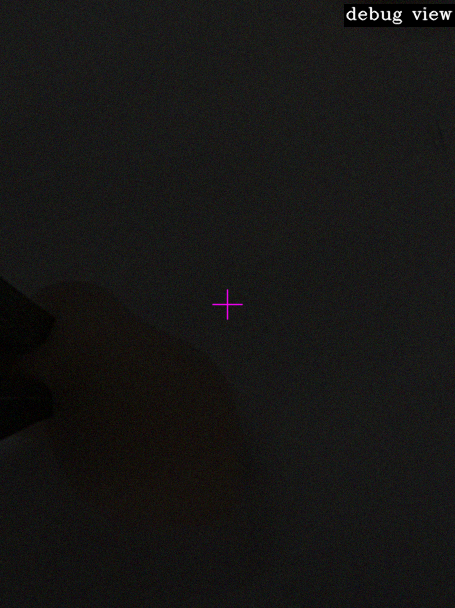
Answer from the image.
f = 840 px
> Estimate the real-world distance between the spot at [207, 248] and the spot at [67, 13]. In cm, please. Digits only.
8.1
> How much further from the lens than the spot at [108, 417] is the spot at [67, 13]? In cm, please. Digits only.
9.2
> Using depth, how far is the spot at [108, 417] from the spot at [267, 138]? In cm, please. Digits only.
9.3
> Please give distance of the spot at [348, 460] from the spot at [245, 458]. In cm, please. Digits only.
2.0
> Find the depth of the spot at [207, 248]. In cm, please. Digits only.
19.1
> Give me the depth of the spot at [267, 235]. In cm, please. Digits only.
19.1
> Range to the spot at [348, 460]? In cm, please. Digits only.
16.7
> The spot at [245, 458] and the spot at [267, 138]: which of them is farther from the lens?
spot at [267, 138]
